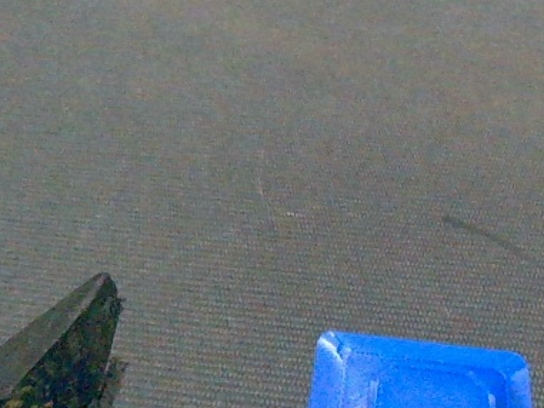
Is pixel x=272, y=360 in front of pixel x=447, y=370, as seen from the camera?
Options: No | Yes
No

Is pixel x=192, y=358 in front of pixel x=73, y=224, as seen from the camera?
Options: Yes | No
Yes

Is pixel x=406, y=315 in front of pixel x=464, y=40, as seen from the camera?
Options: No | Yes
Yes

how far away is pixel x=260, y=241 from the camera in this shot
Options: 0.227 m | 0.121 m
0.227 m

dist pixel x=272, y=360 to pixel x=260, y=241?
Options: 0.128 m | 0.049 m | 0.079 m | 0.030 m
0.049 m

